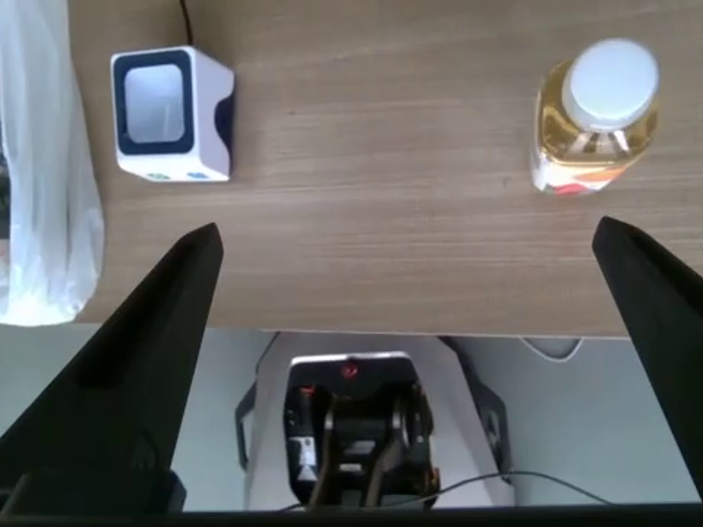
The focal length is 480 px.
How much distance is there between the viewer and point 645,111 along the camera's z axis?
21.3 centimetres

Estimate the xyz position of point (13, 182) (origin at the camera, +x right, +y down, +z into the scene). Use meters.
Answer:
(-0.299, -0.072, 0.429)

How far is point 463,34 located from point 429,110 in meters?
0.07

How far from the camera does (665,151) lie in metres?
0.36

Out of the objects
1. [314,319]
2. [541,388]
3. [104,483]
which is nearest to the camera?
[104,483]

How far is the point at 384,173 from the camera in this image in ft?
1.41

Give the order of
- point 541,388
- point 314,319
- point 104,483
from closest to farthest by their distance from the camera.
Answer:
point 104,483, point 314,319, point 541,388

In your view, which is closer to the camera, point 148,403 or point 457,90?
point 148,403

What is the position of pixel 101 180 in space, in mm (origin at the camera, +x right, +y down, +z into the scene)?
(-274, -91, 531)

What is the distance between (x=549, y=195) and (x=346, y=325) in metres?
0.21

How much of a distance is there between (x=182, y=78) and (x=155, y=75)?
0.095ft

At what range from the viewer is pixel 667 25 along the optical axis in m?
0.36

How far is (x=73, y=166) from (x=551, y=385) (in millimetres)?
1024

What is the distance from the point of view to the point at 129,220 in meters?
0.52

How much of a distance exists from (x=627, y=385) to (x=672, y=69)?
876 mm

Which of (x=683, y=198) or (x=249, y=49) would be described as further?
(x=249, y=49)

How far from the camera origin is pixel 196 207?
491 millimetres

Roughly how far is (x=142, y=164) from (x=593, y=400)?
3.402 ft

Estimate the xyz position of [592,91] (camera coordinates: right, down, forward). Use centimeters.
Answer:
(10.7, -7.6, 20.7)

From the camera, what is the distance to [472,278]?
40.4cm

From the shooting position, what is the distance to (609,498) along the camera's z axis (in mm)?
1040

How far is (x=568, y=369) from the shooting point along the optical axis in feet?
3.52
